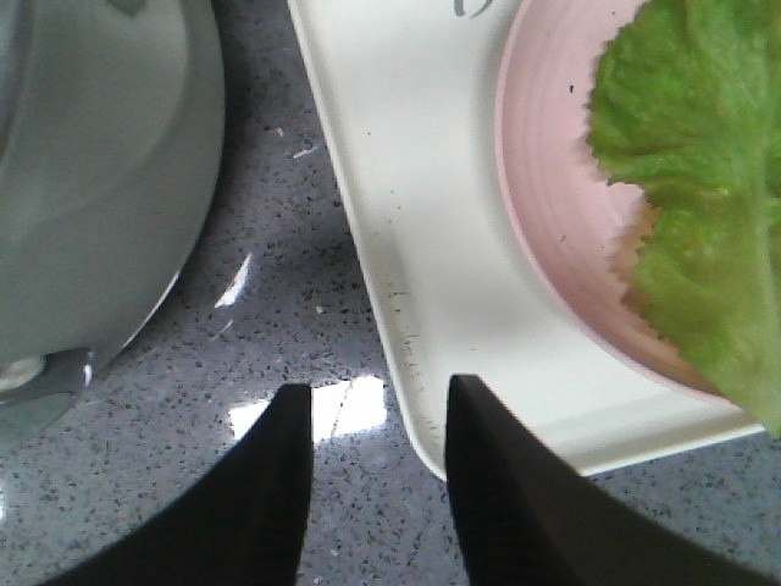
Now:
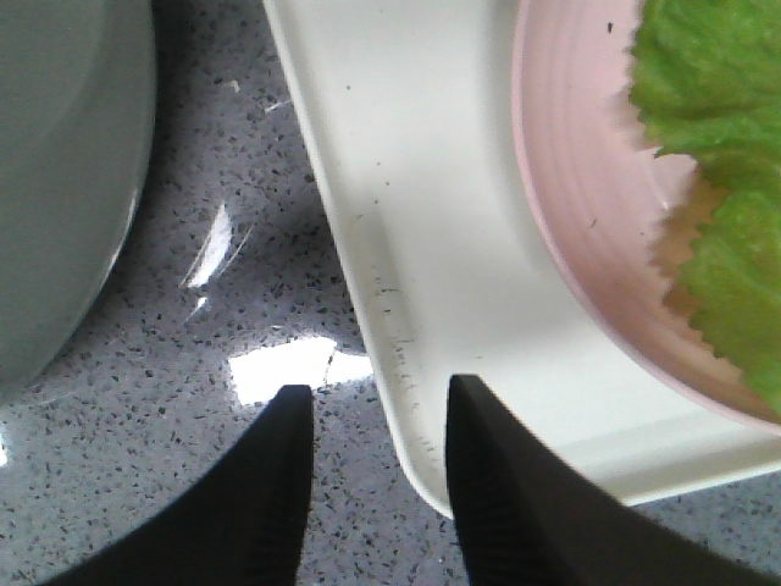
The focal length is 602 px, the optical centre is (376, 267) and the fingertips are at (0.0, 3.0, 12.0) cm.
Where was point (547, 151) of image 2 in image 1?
[524, 182]
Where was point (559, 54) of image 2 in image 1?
[532, 108]
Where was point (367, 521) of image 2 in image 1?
[379, 494]
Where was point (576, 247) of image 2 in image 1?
[550, 257]
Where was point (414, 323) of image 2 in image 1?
[420, 320]
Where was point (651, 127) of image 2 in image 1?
[602, 161]
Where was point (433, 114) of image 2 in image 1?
[435, 154]
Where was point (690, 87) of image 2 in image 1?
[633, 132]
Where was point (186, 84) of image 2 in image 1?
[241, 131]
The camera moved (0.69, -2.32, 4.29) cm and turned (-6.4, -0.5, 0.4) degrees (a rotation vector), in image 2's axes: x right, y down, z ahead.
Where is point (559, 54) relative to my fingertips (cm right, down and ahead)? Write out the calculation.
Same point in image 1: (532, 108)
Lens distortion: small
Corrected for the turn = (532, 108) rotated by (6.4, 0.5, -0.4) degrees = (542, 32)
Shift in y = 32 - 54 = -22 px
Pixels from centre = 32 - 267 = -235 px
Depth = (focal length * move down - pixels from centre * move ahead) / shift = (602 * (-2.32) - (-235) * 4.29) / (-22) = (-1396.64 - (-1008.15)) / (-22) = -388.49 / (-22) = 17.7 cm
Right of the camera = (x - centre x) * depth / focal length = (559 - 376) * 17.7 / 602 = 5.4 cm
Down from the camera = (y - centre y) * depth / focal length = (54 - 267) * 17.7 / 602 = -6.3 cm
From the fingertips = (right, down, depth) - fingertips = (5.4, -6.3, 17.7) - (0.0, 3.0, 12.0) = (5.4, -9.3, 5.7) cm
Would the fingertips close on that exact spot? no
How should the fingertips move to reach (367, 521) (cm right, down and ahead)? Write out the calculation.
Same point in image 1: (379, 494)
Lens distortion: small
Corrected for the turn = (379, 494) rotated by (6.4, 0.5, -0.4) degrees = (385, 420)
Shift in y = 420 - 521 = -101 px
Pixels from centre = 420 - 267 = 153 px
Depth = (focal length * move down - pixels from centre * move ahead) / shift = (602 * (-2.32) - 153 * 4.29) / (-101) = (-1396.64 - 656.37) / (-101) = -2053.01 / (-101) = 20.3 cm
Right of the camera = (x - centre x) * depth / focal length = (367 - 376) * 20.3 / 602 = -0.3 cm
Down from the camera = (y - centre y) * depth / focal length = (521 - 267) * 20.3 / 602 = 8.6 cm
From the fingertips = (right, down, depth) - fingertips = (-0.3, 8.6, 20.3) - (0.0, 3.0, 12.0) = (-0.3, 5.6, 8.3) cm
Would the fingertips close on that exact spot? no
